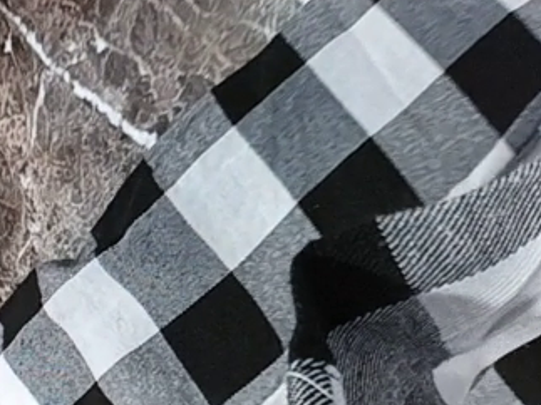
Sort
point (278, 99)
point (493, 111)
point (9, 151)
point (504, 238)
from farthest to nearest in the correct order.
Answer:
1. point (9, 151)
2. point (278, 99)
3. point (493, 111)
4. point (504, 238)

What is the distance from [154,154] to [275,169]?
51mm

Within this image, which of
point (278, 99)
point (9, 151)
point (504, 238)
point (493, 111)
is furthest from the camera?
point (9, 151)

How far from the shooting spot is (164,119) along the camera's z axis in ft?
0.839

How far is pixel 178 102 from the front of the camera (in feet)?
0.832

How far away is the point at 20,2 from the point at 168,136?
152 millimetres

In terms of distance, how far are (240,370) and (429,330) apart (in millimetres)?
115

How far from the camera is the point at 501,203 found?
10.5 centimetres

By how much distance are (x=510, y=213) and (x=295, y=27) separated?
5.48 inches

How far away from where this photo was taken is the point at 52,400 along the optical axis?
23.9 cm

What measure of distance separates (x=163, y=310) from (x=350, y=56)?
0.408 ft

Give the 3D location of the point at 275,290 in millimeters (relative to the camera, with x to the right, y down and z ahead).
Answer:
(2, 33, 217)

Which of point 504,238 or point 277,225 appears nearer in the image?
point 504,238

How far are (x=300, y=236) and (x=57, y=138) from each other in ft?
0.471

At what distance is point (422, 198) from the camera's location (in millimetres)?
201

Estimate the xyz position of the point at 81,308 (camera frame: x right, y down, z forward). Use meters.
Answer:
(-0.080, 0.046, 0.231)

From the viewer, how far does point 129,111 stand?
263mm

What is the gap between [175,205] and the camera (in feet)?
0.732

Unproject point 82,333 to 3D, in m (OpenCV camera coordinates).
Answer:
(-0.080, 0.057, 0.234)

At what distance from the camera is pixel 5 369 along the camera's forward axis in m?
0.243

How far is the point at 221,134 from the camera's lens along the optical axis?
0.719 ft

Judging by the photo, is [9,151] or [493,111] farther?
[9,151]

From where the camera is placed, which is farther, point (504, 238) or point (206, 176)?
point (206, 176)
